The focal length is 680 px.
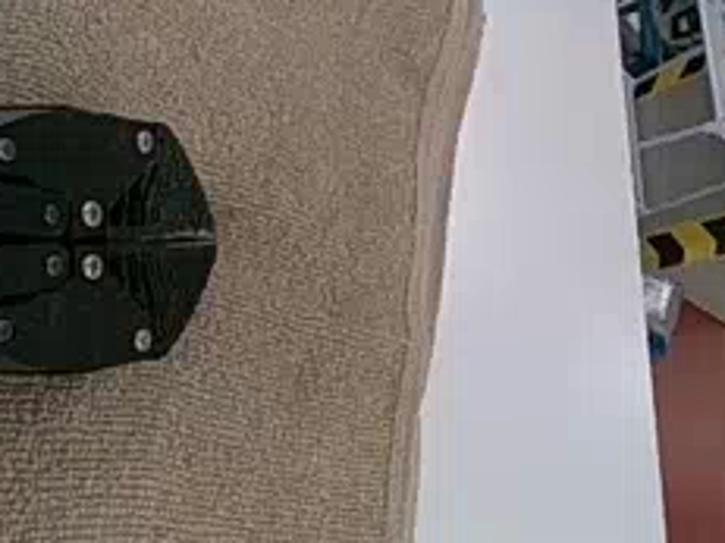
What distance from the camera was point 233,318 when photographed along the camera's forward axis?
0.718 feet

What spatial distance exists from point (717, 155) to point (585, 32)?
1836 millimetres

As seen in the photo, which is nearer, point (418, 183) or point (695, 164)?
point (418, 183)

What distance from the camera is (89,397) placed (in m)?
0.19

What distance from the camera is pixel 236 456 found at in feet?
0.69

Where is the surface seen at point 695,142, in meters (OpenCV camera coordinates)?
(1.076, -0.415, 2.078)

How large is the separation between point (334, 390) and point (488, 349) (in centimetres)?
9.7

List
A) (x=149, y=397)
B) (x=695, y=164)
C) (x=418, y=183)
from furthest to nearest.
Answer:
(x=695, y=164) > (x=418, y=183) > (x=149, y=397)

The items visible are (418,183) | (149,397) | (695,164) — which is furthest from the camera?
(695,164)

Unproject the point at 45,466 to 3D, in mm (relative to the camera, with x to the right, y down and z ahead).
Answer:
(-77, 47, 178)

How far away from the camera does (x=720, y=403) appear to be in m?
2.45

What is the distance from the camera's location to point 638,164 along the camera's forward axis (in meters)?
2.20

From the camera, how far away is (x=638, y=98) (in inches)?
91.64

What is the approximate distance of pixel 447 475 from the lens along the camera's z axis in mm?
272

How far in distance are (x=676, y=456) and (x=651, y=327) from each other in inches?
18.89

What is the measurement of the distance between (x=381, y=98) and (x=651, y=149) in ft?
7.15

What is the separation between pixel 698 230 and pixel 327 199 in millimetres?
2053

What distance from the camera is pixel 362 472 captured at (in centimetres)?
23.5

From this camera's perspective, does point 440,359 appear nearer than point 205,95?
No

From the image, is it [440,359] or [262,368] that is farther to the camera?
[440,359]

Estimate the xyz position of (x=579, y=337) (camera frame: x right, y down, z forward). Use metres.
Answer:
(0.117, 0.036, 0.359)

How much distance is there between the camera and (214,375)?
21.1cm
